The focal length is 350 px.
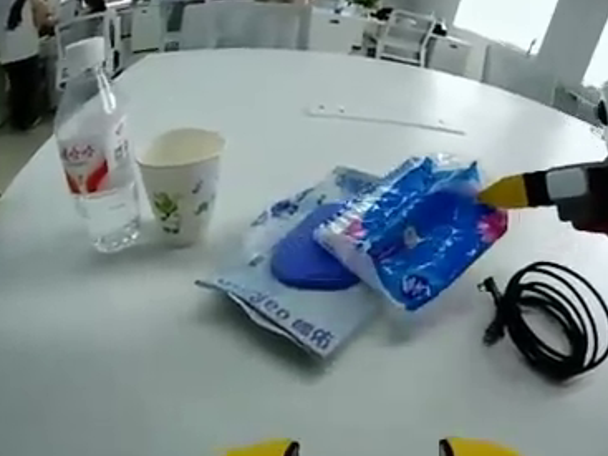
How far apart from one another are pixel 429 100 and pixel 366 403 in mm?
716

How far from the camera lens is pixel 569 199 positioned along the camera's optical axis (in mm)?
195

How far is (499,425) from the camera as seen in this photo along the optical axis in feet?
0.580

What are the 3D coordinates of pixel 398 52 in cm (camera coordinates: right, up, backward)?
(85.1, 181.4, -315.1)

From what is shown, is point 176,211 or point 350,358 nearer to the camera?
point 350,358

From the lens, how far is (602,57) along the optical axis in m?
1.814

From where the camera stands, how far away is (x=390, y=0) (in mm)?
4530

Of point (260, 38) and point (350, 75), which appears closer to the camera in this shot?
point (350, 75)

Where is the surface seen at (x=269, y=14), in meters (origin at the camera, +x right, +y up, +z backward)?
(-0.147, 0.713, -1.010)

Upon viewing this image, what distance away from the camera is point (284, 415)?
183 mm

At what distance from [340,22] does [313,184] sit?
10.477 ft

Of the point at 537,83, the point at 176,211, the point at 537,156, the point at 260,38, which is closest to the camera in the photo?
the point at 176,211

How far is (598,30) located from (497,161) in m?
2.825

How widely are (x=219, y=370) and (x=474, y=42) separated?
4.502 metres

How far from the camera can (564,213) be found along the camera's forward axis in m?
0.207

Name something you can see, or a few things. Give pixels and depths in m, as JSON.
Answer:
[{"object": "white meeting table", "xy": [78, 375], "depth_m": 0.187}]

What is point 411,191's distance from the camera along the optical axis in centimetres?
26.4

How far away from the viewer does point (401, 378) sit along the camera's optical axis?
0.206 metres
